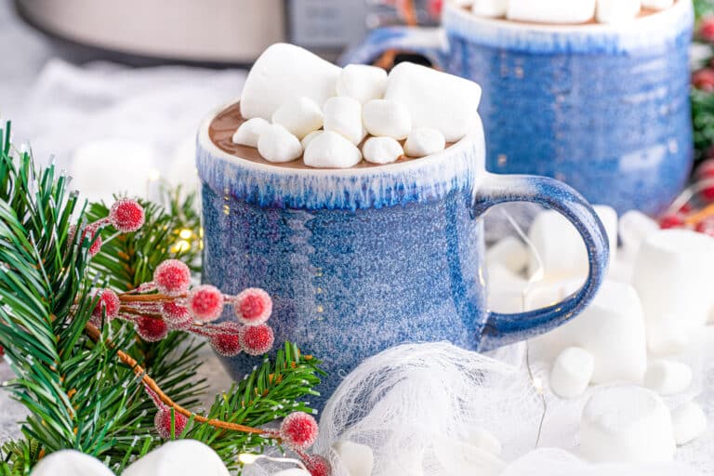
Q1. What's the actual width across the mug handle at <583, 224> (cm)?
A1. 4.3 cm

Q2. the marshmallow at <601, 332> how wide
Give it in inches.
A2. 1.3 in

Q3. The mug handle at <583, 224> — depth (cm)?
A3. 43.4 cm

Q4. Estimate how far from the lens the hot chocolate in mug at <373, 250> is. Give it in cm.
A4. 41.8 cm

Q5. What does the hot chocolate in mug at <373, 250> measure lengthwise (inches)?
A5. 4.7 in

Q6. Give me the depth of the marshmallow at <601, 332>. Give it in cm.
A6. 46.8 cm

